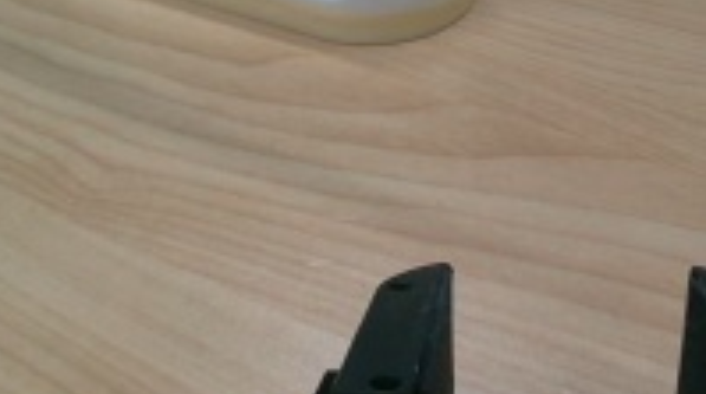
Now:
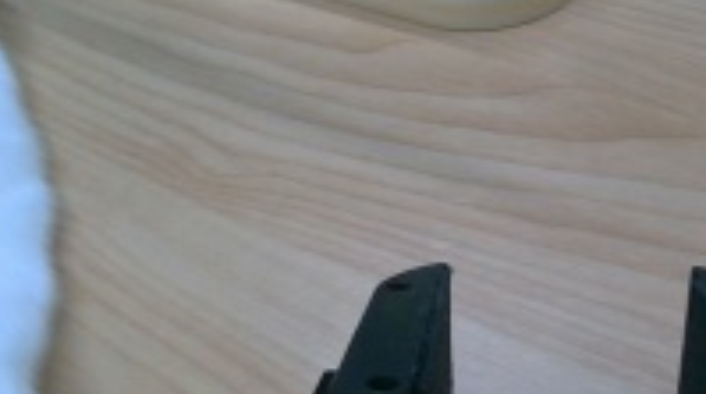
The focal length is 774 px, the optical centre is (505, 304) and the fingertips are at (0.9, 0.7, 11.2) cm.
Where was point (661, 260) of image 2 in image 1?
[540, 277]
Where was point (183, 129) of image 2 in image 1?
[59, 142]
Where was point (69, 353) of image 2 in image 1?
out of view
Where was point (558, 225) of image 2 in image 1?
[440, 242]
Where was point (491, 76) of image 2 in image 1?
[380, 91]
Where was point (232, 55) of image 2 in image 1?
[115, 65]
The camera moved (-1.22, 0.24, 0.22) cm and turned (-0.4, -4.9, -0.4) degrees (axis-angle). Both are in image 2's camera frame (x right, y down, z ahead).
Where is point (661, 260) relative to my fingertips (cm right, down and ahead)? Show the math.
Same point in image 1: (540, 277)
Lens distortion: small
Corrected for the turn = (540, 277) rotated by (0.4, 4.9, 0.4) degrees = (607, 272)
Shift in x = 607 - 661 = -54 px
Pixels from centre = 607 - 505 = 102 px
Depth = (focal length × move right - pixels from centre × move ahead) / shift = (774 × (-1.22) - 102 × 0.22) / (-54) = (-944.28 - 22.44) / (-54) = -966.72 / (-54) = 17.9 cm
Right of the camera = (x - centre x) × depth / focal length = (661 - 505) × 17.9 / 774 = 3.6 cm
Down from the camera = (y - centre y) × depth / focal length = (260 - 304) × 17.9 / 774 = -1.0 cm
Offset = (right, down, depth) - fingertips = (3.6, -1.0, 17.9) - (0.9, 0.7, 11.2) = (2.7, -1.7, 6.7) cm
Between the fingers? no
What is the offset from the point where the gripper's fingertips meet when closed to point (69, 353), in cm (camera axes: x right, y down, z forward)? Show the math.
Same point in image 1: out of view, so can't triangulate
Depth ≈ 16.2 cm
Right of the camera = (x - centre x) × depth / focal length = (69 - 505) × 16.2 / 774 = -9.1 cm
Down from the camera = (y - centre y) × depth / focal length = (353 - 304) × 16.2 / 774 = 1.0 cm
Offset = (right, down, depth) - fingertips = (-9.1, 1.0, 16.2) - (0.9, 0.7, 11.2) = (-10.0, 0.3, 5.0) cm
Between the fingers? no
